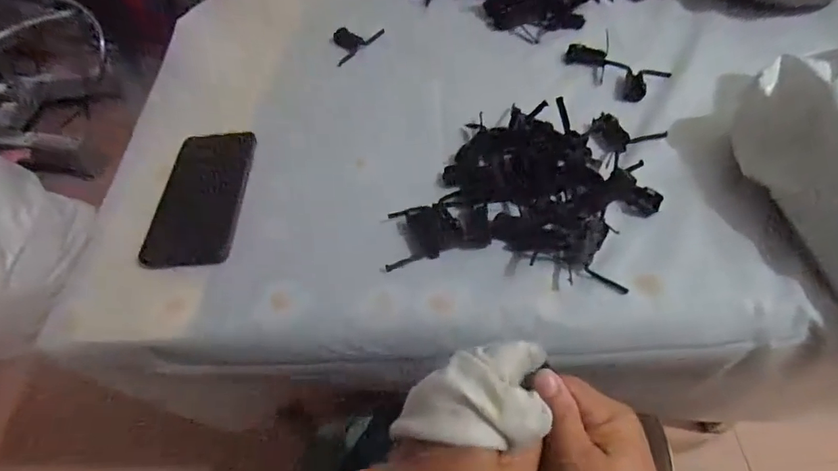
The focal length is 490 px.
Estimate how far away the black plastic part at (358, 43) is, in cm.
63.1
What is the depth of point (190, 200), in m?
0.47
